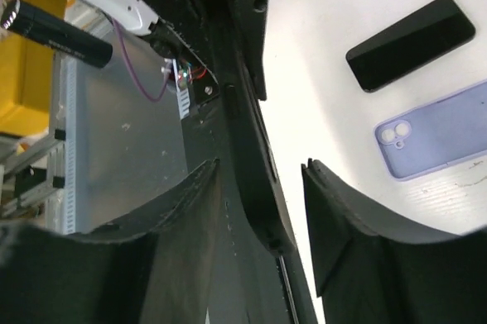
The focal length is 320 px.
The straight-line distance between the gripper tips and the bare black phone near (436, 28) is 14 in.
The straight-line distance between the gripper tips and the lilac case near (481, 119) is 12 in.
